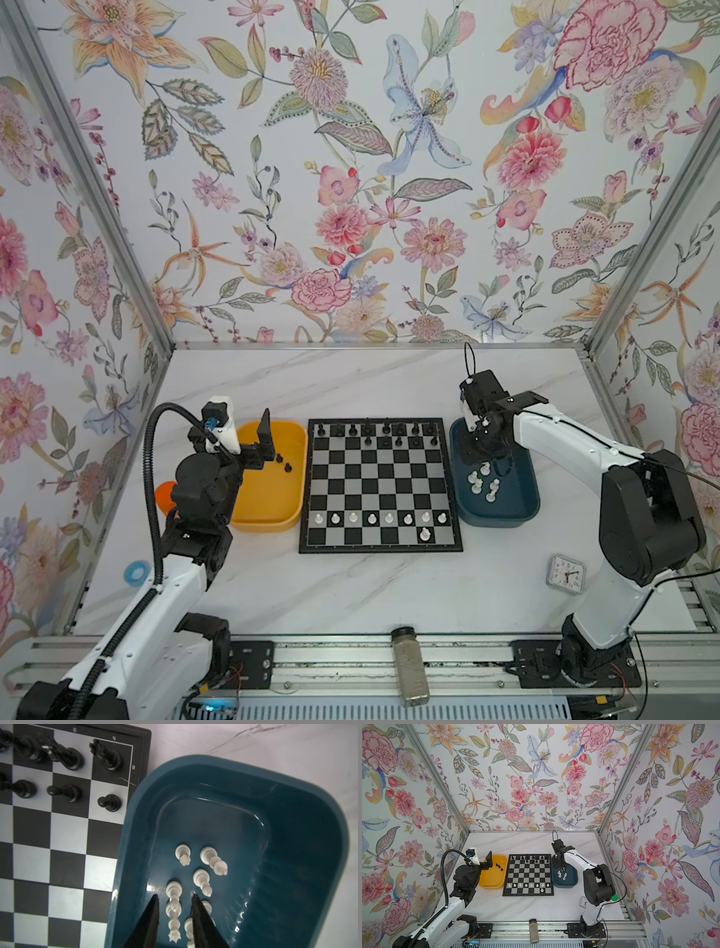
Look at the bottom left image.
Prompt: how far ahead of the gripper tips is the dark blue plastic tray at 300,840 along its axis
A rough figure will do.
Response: About 4 centimeters along the axis.

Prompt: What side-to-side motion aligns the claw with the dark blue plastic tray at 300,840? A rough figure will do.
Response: That's 12 centimeters to the right.

